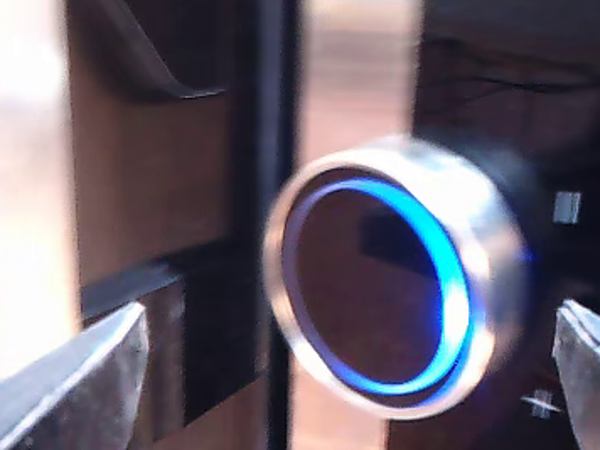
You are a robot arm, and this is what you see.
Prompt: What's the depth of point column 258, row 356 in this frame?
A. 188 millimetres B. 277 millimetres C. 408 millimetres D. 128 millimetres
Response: A. 188 millimetres

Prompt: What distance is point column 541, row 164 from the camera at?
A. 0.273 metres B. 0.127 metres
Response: B. 0.127 metres

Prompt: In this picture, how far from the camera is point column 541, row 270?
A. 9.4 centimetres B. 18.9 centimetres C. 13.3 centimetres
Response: C. 13.3 centimetres

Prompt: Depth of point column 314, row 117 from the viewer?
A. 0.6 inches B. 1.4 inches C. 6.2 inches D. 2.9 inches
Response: C. 6.2 inches

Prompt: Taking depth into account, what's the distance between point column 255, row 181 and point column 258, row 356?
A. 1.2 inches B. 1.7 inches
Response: B. 1.7 inches

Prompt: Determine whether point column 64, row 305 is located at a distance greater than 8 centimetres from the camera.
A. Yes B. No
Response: A. Yes

